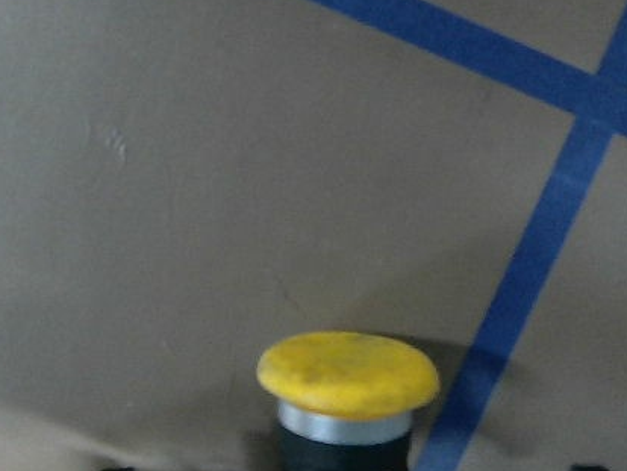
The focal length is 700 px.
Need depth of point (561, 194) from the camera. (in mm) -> 166 millimetres
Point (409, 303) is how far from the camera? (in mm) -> 170 millimetres
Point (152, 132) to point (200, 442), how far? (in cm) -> 7.7 centimetres
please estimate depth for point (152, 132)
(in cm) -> 16.2 centimetres
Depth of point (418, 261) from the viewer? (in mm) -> 168 millimetres
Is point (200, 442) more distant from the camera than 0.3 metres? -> no
